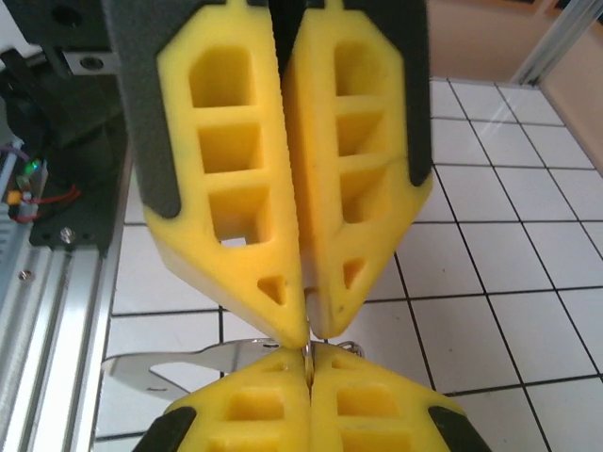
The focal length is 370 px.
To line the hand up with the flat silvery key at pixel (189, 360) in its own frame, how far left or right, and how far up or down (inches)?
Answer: left: 3.9 in; down: 6.8 in
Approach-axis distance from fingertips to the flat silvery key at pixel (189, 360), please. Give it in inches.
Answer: 6.7 in
